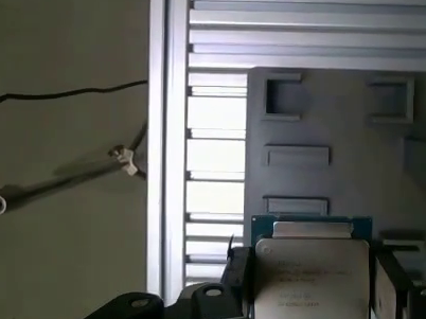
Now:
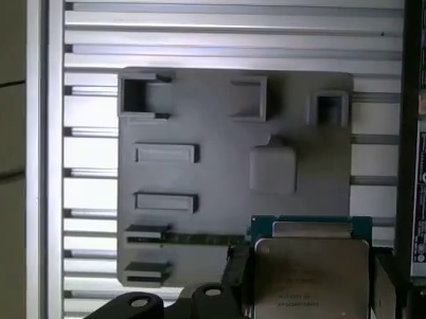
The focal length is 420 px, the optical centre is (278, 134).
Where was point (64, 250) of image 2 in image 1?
[185, 255]
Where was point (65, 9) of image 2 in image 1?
[189, 7]
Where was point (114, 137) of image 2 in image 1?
[240, 139]
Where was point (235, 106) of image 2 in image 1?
[369, 107]
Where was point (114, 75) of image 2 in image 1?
[242, 76]
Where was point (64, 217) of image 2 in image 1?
[185, 222]
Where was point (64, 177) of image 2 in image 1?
[186, 180]
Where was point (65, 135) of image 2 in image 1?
[187, 137]
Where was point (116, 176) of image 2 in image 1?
[241, 179]
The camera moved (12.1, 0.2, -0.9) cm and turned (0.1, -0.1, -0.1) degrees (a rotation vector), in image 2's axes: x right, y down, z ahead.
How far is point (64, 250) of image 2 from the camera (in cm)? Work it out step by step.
Same point in image 1: (185, 255)
Lens distortion: small
With the camera's turn undone = (185, 255) rotated by (-0.1, 0.1, 0.1) degrees = (186, 256)
Parallax in x = 186 − 64 = 122 px
Pixels from centre = 186 − 278 = -92 px
Depth = (focal length × move right − pixels from centre × move ahead) / parallax = (420 × 12.1 − (-92) × (-0.9)) / 122 = (5082 − 82.8) / 122 = 4999.2 / 122 = 41.0 cm
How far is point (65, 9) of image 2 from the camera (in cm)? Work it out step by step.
Same point in image 1: (189, 7)
Lens distortion: small
With the camera's turn undone = (189, 7) rotated by (-0.1, 0.1, 0.1) degrees = (190, 8)
Parallax in x = 190 − 65 = 125 px
Pixels from centre = 190 − 278 = -88 px
Depth = (focal length × move right − pixels from centre × move ahead) / parallax = (420 × 12.1 − (-88) × (-0.9)) / 125 = (5082 − 79.2) / 125 = 5002.8 / 125 = 40.0 cm
